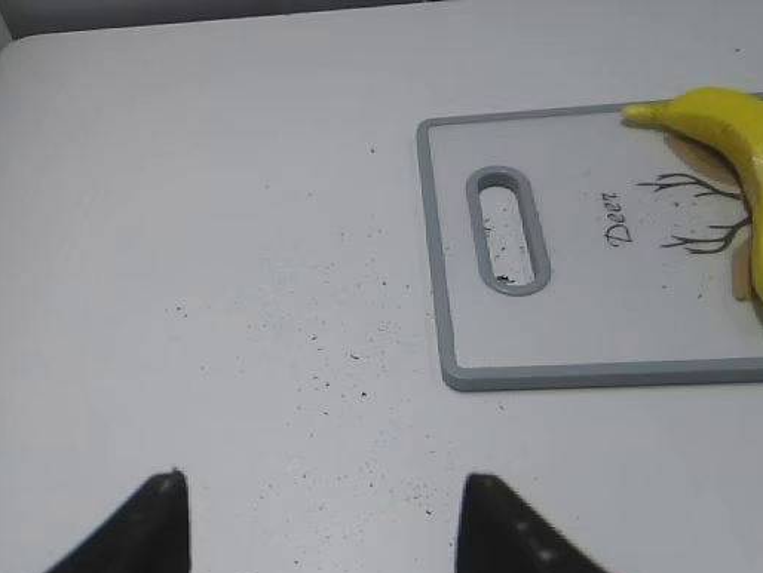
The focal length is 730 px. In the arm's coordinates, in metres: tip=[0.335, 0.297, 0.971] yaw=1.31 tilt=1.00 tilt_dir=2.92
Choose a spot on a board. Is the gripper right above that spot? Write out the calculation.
Board: pixel (603, 371)
Spot straight below the gripper: below the image
Error right in the image: about 0.136 m
Error up in the image: about 0.166 m
Image right, in the arm's axes = (cos(yaw), sin(yaw)) = (cos(1.31), sin(1.31)) = (0.258, 0.966)
Image up, in the arm's axes = (-sin(yaw), cos(yaw)) = (-0.966, 0.258)
Move = error right * image right + error up * image up = 0.136 * (0.258, 0.966) + 0.166 * (-0.966, 0.258) = (-0.125, 0.174) m
Target = tip + move = (0.335, 0.297) + (-0.125, 0.174) = (0.210, 0.471) m
Length of the move = sqrt((-0.125)^2 + 0.174^2) = 0.214 m
Lined up (within 0.02 m)? 0.214 >= 0.02, so no
